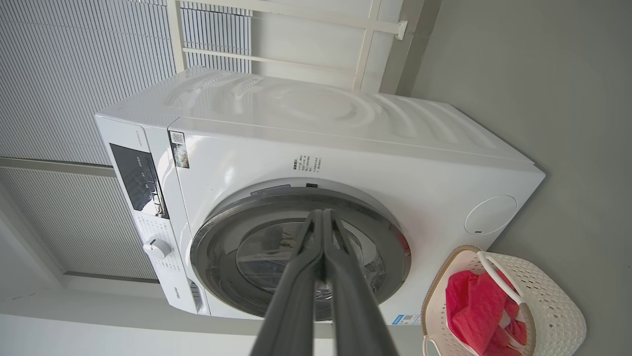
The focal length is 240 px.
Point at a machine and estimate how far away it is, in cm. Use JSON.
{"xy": [345, 148], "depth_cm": 42.4}
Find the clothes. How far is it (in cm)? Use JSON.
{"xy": [473, 312], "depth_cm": 43.2}
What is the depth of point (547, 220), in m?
0.452
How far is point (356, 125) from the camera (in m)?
0.506
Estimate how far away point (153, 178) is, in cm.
46.0
